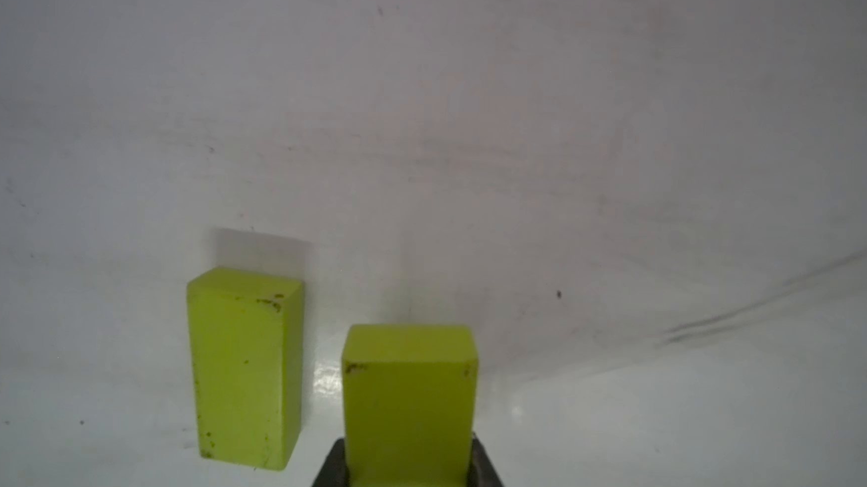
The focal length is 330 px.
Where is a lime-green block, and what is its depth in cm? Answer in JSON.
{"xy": [244, 309], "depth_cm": 9.5}
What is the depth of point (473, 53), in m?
0.084
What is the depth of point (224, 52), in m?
0.088
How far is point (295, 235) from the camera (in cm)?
10.3
